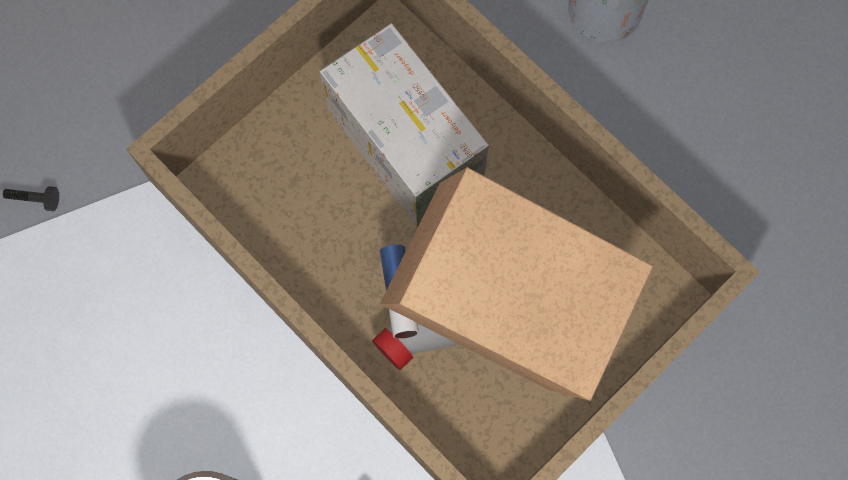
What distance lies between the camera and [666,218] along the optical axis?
0.823 meters

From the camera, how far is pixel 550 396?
84.4cm

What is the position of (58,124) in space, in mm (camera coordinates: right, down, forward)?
(-292, -92, 909)

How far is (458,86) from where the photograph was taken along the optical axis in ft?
2.987

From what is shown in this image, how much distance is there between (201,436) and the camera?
84.0 cm

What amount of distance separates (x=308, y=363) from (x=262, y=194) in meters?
0.138

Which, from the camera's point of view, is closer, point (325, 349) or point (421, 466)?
point (325, 349)

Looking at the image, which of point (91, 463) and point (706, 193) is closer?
point (91, 463)

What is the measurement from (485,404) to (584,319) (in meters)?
0.154

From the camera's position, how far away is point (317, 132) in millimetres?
900

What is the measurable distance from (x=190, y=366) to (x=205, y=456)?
0.068 metres

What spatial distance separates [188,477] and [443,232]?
0.730ft

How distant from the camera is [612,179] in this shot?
851 mm

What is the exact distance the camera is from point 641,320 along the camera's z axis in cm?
85.9

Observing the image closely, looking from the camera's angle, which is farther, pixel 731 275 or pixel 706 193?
pixel 706 193

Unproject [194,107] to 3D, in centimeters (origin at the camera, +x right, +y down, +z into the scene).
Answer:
(-16.8, -9.7, 82.9)

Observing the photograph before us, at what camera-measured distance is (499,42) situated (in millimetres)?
842
